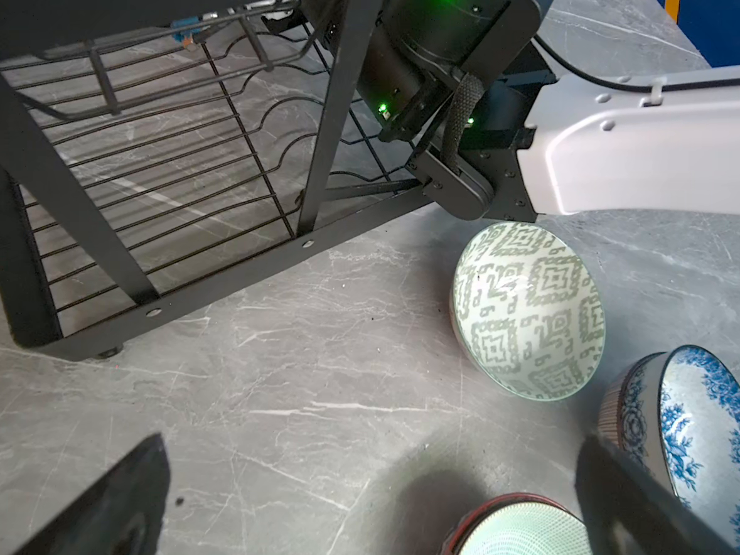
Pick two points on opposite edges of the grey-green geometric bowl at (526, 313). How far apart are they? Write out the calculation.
Actual size: about 11.1 cm
Edges: (476, 363), (580, 259)
Apparent size = sqrt((580 - 476)^2 + (363 - 259)^2) = 147 px
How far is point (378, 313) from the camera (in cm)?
33.0
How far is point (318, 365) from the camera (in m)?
0.304
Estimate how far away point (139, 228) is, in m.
0.308
